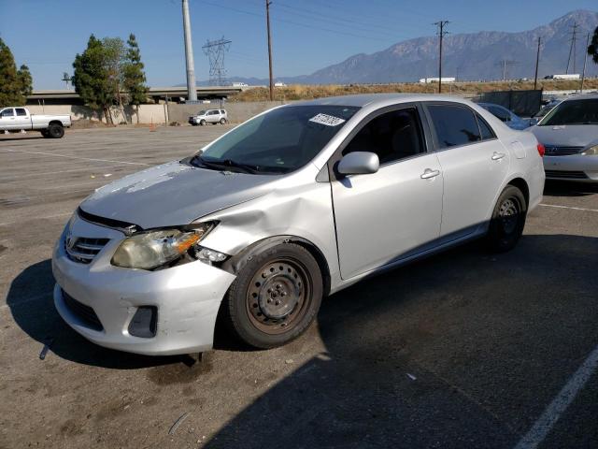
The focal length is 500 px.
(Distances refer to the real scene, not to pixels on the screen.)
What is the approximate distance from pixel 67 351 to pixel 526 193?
447 cm

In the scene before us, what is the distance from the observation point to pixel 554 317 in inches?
145

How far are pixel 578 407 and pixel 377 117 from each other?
2361 millimetres

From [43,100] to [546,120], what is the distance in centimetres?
6803

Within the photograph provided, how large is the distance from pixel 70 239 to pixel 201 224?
96 cm

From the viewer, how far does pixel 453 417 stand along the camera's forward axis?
254 centimetres

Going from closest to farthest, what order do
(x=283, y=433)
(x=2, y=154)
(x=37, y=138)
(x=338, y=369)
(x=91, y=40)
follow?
(x=283, y=433) → (x=338, y=369) → (x=2, y=154) → (x=37, y=138) → (x=91, y=40)

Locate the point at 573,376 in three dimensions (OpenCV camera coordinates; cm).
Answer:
(160, 88, 289)

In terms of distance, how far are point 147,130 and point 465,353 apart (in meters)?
38.5

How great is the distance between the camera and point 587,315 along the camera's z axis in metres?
3.68

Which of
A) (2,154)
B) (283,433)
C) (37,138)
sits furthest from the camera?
(37,138)

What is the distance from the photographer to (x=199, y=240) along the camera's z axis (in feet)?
9.32

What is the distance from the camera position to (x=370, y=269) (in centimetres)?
369

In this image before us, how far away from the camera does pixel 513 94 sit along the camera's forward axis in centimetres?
3578

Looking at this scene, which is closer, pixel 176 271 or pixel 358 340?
pixel 176 271

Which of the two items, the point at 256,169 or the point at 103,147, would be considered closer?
the point at 256,169

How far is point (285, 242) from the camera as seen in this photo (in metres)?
3.12

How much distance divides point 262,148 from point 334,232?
1065 millimetres

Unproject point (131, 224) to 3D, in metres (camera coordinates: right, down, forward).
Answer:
(-0.98, 0.00, 2.91)

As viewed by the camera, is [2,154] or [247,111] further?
[247,111]

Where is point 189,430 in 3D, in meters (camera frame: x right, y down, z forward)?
(-0.56, 1.05, 2.52)

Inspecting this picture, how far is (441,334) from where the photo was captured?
3.46 metres

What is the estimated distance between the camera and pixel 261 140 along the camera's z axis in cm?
416
